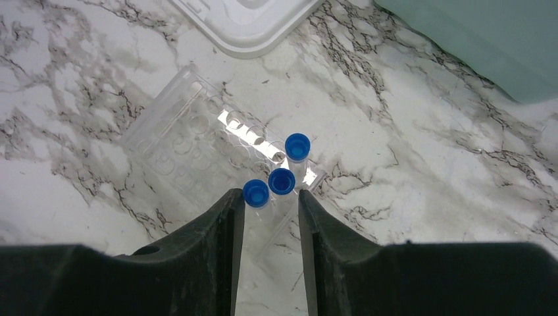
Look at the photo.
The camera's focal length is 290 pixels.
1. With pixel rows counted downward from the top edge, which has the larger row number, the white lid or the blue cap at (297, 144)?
The blue cap
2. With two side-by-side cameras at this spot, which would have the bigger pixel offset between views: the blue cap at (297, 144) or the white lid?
The blue cap
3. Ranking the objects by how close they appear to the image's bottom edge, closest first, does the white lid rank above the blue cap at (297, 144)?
No
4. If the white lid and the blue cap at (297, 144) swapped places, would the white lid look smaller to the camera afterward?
No
